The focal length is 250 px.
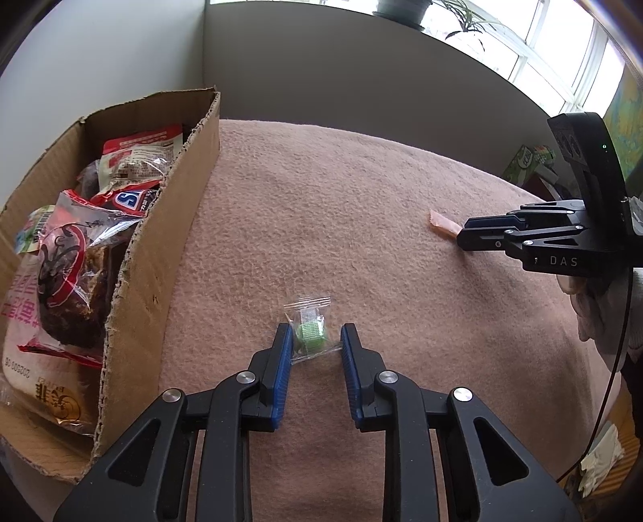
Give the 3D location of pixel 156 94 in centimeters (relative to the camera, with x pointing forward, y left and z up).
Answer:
(14.5, 14.2, 15.3)

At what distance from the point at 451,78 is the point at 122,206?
31.88 inches

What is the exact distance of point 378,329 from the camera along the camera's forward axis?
13.4cm

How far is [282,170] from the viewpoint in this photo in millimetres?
197

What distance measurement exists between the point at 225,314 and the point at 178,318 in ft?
0.090

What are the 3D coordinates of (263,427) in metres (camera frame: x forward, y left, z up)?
(0.066, 0.017, -0.051)

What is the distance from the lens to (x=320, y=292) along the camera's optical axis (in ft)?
0.466

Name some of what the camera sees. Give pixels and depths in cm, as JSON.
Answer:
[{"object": "green candy", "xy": [310, 331], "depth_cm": 12.1}, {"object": "cardboard box", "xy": [173, 225], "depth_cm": 10.8}]

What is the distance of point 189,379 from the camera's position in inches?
3.97

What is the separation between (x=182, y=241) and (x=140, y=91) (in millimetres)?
374

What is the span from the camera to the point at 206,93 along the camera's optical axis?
15.5 centimetres

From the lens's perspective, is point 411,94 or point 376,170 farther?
point 411,94

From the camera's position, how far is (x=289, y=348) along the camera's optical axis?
104 mm

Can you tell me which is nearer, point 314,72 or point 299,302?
point 299,302

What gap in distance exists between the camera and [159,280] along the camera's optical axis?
9.7 cm

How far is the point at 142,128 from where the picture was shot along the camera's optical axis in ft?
0.540

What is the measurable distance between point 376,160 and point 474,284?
0.500ft

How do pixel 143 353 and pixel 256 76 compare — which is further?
pixel 256 76
